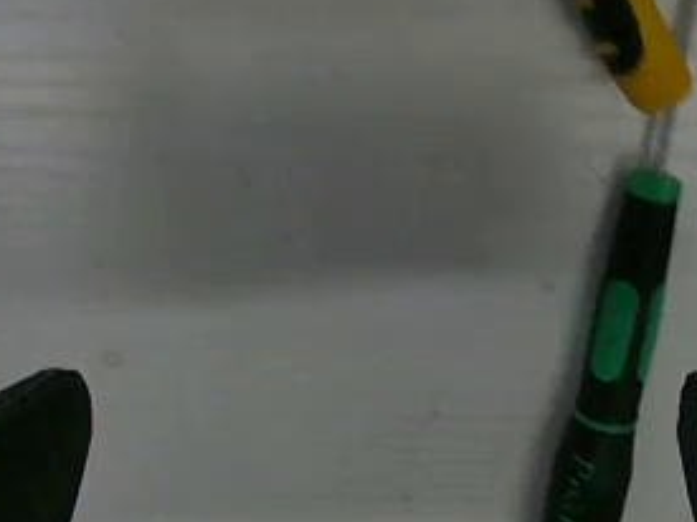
Distance of the surface at (97,145) from camera < 8cm? no
Depth of the surface at (122,502) from the viewer? Answer in cm. A rough figure will do. Answer in a sentence. I'd say 21cm.
How far is the surface at (97,145) away from the surface at (262,176)? Answer in cm. A rough figure will do. Answer in a sentence. That's roughly 3cm.
Which is further off, the surface at (538,376) or the surface at (665,59)? Tell me briefly. Farther: the surface at (538,376)
What is the direct line distance between the surface at (454,505) and the surface at (122,502)? Answer in cm. A rough figure will do. Tell me briefly. About 7cm, straight-line.
